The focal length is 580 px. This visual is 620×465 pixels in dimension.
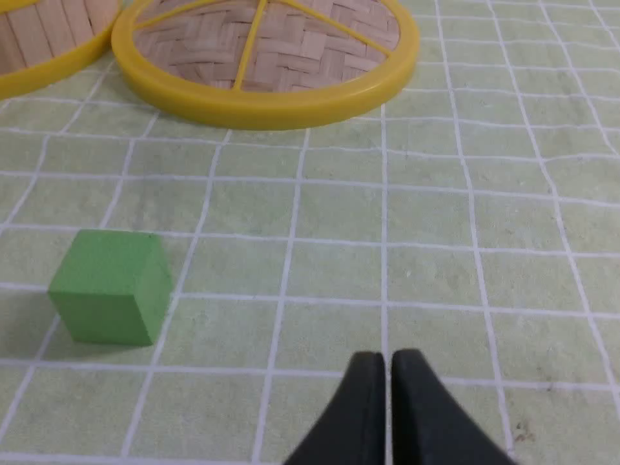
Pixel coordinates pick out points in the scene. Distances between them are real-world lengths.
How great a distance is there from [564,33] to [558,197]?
0.601 feet

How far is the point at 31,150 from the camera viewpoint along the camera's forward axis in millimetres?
311

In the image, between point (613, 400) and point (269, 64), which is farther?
point (269, 64)

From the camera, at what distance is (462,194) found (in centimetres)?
28.6

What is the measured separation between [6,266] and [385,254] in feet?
0.527

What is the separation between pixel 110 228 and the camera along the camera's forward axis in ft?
0.890

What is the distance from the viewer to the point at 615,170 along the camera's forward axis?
29.8 cm

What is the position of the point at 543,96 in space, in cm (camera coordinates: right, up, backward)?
(14.1, 8.2, -34.8)

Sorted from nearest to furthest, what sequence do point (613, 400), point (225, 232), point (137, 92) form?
point (613, 400) → point (225, 232) → point (137, 92)

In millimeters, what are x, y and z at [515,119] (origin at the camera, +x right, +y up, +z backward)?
(118, 65, -331)

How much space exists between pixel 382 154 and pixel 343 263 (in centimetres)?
8.1

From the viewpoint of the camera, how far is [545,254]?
0.841 ft

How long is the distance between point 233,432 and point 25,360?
0.276ft

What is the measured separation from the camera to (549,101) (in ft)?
1.130

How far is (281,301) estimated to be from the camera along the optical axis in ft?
0.788

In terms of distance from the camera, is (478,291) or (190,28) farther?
(190,28)

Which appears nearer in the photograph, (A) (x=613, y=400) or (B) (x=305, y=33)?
(A) (x=613, y=400)

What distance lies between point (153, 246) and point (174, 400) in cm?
5.6

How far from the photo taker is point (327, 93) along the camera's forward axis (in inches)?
12.82

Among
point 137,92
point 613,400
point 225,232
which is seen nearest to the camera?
point 613,400

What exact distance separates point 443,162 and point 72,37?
0.752 feet

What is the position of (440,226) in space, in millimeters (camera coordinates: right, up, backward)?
(61, 3, -270)

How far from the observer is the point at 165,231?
0.269 metres
